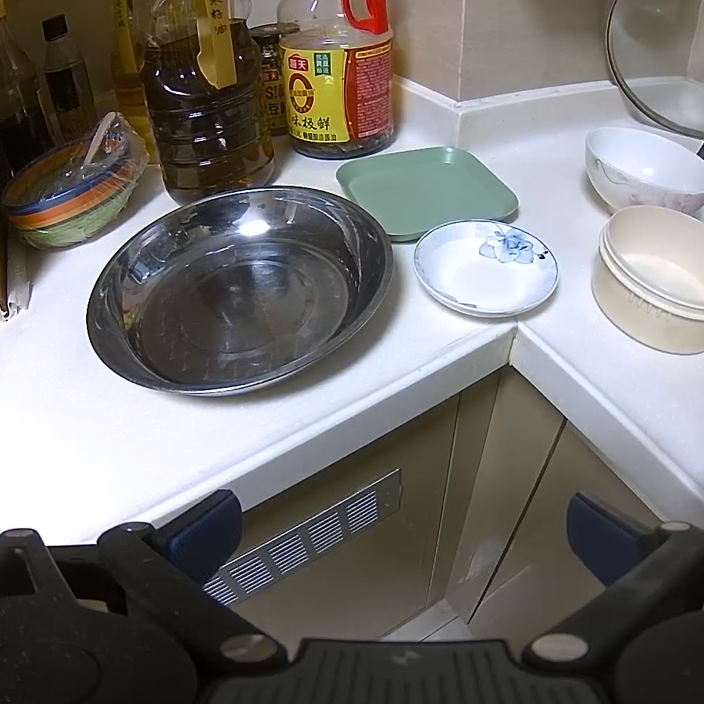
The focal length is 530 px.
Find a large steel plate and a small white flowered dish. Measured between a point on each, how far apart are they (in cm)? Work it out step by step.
Large steel plate: at (238, 286), depth ≈ 36.6 cm
Small white flowered dish: at (485, 265), depth ≈ 39.1 cm
Offset across the image ≈ 18.2 cm
Depth offset = 39.1 - 36.6 = 2.5 cm
Straight-line distance = sqrt(offset across the image^2 + depth offset^2) = sqrt(18.2^2 + 2.5^2) = 18.4 cm
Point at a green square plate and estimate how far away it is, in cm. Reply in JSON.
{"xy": [426, 188], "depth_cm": 46.1}
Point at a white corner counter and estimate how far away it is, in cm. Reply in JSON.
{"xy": [666, 400], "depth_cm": 30.9}
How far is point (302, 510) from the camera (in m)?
0.39
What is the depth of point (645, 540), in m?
0.09
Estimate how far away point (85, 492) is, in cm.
26.2
